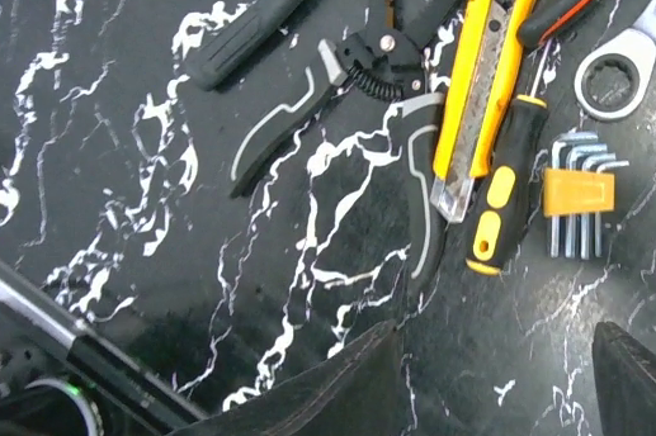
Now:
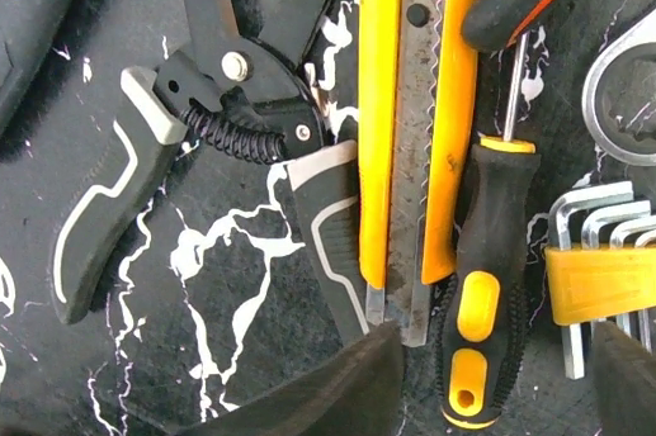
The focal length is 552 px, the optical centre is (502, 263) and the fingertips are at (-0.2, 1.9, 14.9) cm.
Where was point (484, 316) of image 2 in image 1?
[503, 192]
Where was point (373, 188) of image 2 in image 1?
[451, 115]
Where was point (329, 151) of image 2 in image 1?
[429, 95]
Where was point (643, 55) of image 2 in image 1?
[610, 60]
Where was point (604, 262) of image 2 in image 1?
[578, 176]
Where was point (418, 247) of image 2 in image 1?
[470, 156]
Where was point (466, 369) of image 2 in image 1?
[487, 226]
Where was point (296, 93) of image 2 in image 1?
[417, 61]
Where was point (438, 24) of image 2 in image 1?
[504, 31]
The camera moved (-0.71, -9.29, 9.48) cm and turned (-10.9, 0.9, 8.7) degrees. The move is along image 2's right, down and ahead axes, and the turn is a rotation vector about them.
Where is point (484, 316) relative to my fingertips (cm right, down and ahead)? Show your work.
Match in image 1: (503, 192)
Lens distortion: small
Without the rotation = (503, 192) rotated by (10.9, -0.9, -8.7) degrees = (475, 83)
Disparity in y = 83 - 316 = -233 px
Pixels from centre = 83 - 263 = -180 px
Depth = (focal length · move down - pixels from centre · move ahead) / disparity = (552 · (-9.29) - (-180) · 9.48) / (-233) = (-5128.08 - (-1706.4)) / (-233) = -3421.68 / (-233) = 14.7 cm
Right of the camera = (x - centre x) · depth / focal length = (484 - 502) · 14.7 / 552 = -0.5 cm
Down from the camera = (y - centre y) · depth / focal length = (316 - 263) · 14.7 / 552 = 1.4 cm
Offset = (right, down, depth) - fingertips = (-0.5, 1.4, 14.7) - (-0.2, 1.9, 14.9) = (-0.3, -0.5, -0.2) cm
Would closing now pinch that exact spot? yes
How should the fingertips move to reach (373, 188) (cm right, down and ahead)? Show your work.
Match in image 1: (451, 115)
Lens distortion: small
Without the rotation = (451, 115) rotated by (10.9, -0.9, -8.7) degrees = (406, 6)
Disparity in y = 6 - 188 = -182 px
Pixels from centre = 6 - 263 = -257 px
Depth = (focal length · move down - pixels from centre · move ahead) / disparity = (552 · (-9.29) - (-257) · 9.48) / (-182) = (-5128.08 - (-2436.36)) / (-182) = -2691.72 / (-182) = 14.8 cm
Right of the camera = (x - centre x) · depth / focal length = (373 - 502) · 14.8 / 552 = -3.5 cm
Down from the camera = (y - centre y) · depth / focal length = (188 - 263) · 14.8 / 552 = -2.0 cm
Offset = (right, down, depth) - fingertips = (-3.5, -2.0, 14.8) - (-0.2, 1.9, 14.9) = (-3.3, -3.9, -0.1) cm
Would closing now pinch that exact spot? no
